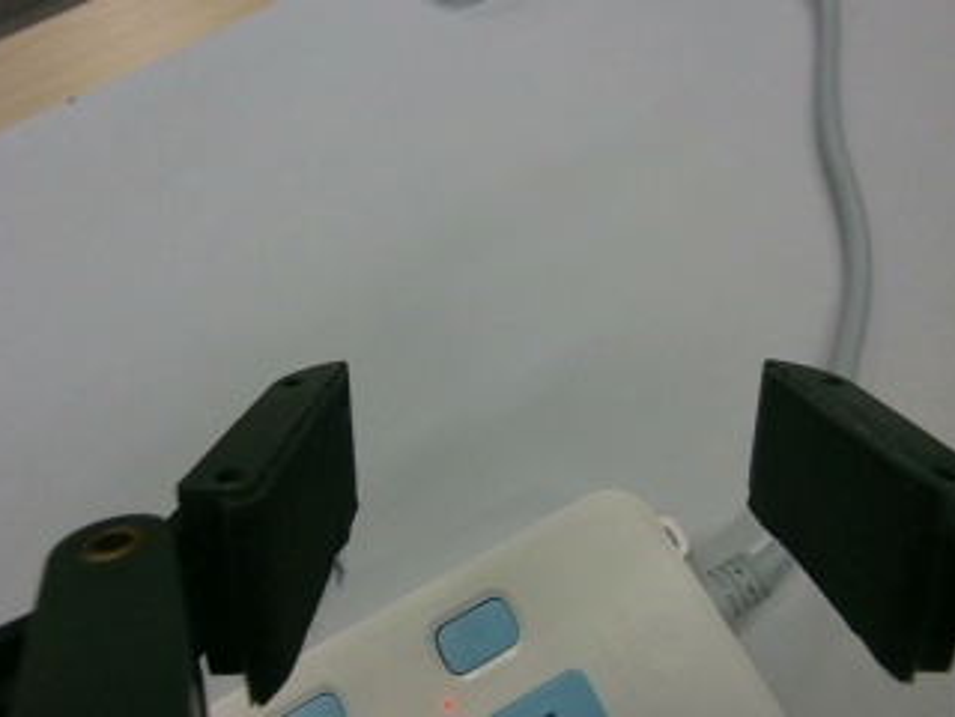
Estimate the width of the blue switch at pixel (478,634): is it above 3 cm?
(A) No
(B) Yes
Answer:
A
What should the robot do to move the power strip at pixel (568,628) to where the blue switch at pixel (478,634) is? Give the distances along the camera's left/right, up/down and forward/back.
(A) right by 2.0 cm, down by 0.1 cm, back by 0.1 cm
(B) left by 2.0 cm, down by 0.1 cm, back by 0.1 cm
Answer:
B
